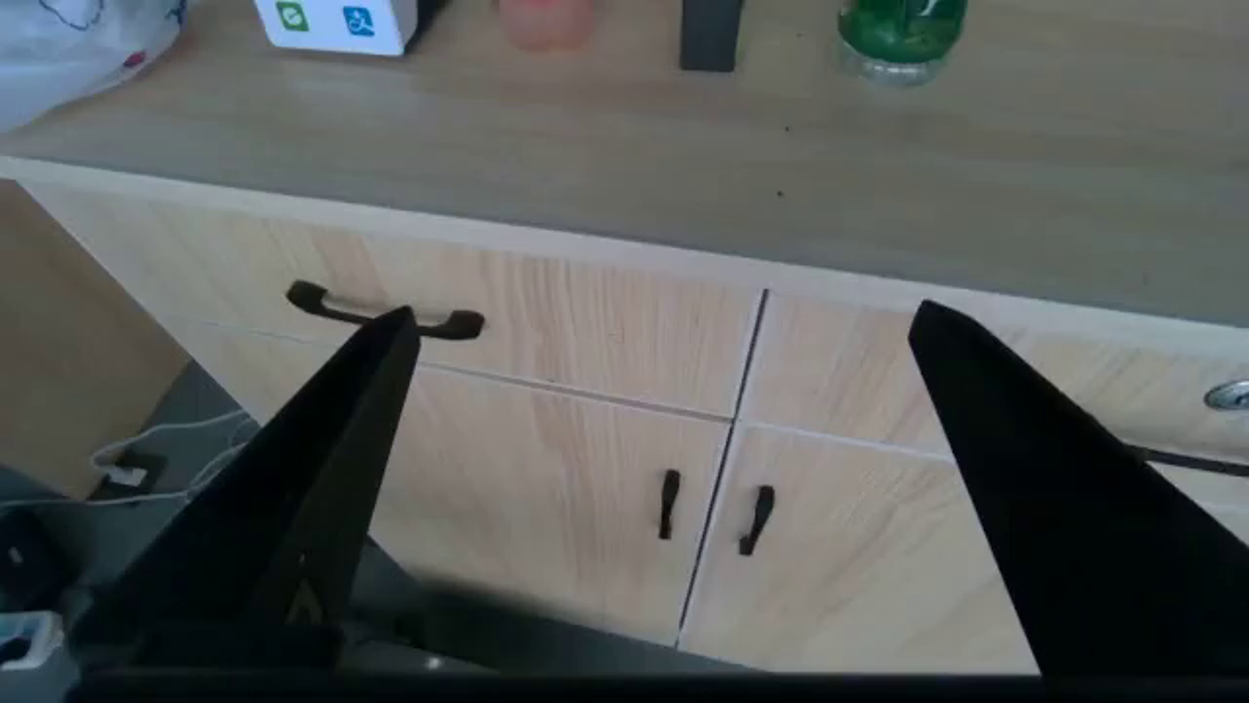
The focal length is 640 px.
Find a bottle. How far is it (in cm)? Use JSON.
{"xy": [900, 32], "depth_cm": 35.5}
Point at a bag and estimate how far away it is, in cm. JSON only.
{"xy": [80, 45], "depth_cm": 37.3}
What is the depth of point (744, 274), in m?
0.32
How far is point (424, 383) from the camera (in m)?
0.47
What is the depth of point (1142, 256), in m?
0.31
